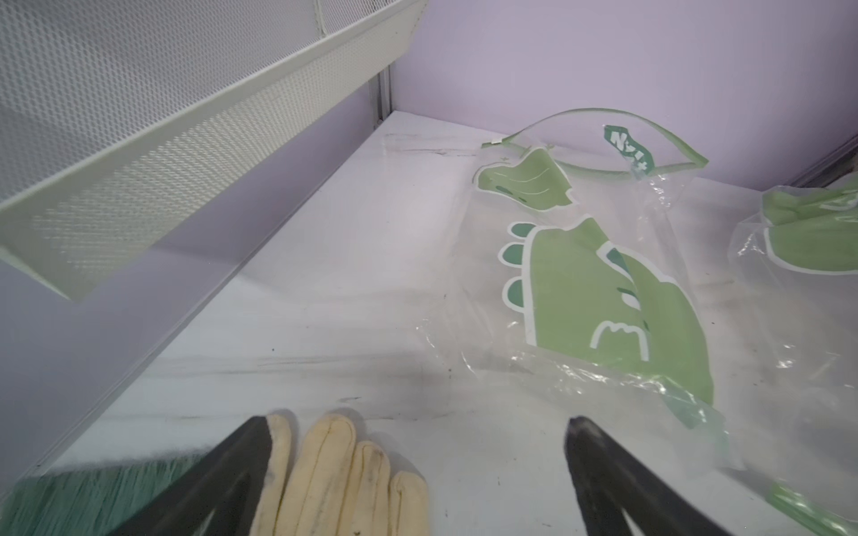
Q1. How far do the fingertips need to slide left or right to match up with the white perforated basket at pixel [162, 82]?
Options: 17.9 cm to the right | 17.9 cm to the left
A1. 17.9 cm to the left

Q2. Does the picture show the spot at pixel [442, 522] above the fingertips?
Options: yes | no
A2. no

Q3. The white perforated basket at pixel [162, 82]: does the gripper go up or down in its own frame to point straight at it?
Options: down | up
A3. up

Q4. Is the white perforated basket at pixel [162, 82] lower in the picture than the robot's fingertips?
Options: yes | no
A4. no

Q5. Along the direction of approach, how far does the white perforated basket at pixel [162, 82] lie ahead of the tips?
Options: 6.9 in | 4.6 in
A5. 6.9 in

